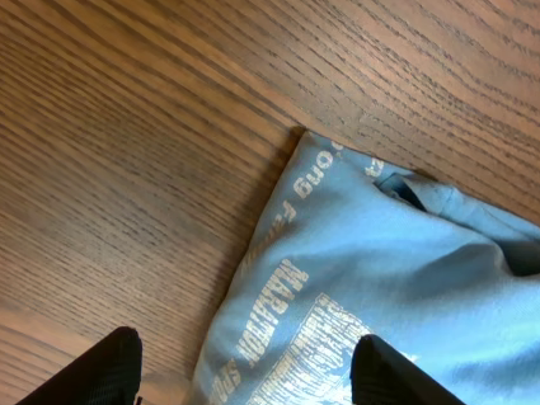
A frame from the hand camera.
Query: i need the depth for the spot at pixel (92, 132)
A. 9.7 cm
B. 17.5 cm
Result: B
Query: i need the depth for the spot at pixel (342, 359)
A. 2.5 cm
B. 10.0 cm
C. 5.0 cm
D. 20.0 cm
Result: D
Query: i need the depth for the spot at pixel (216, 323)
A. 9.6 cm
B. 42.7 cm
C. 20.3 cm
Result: C
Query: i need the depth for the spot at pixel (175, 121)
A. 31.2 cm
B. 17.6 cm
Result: B
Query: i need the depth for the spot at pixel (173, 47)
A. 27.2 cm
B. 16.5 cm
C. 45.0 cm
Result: B
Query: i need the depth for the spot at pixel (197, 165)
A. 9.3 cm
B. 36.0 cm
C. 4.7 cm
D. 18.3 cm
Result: D
